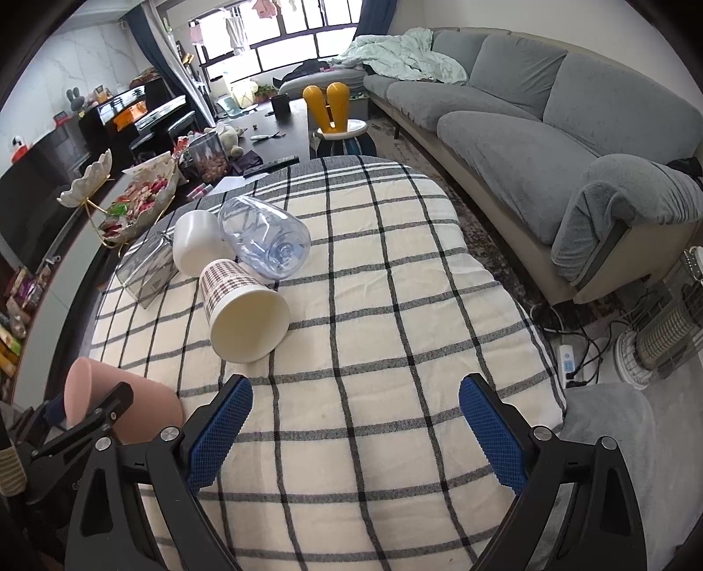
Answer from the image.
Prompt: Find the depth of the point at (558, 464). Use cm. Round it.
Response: 5cm

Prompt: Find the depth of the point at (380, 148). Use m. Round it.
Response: 1.49m

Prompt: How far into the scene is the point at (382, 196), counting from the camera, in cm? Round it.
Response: 35cm

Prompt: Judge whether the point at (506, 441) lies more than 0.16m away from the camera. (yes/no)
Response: no

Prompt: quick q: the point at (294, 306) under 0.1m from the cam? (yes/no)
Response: no

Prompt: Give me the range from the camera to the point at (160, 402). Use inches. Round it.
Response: 7in

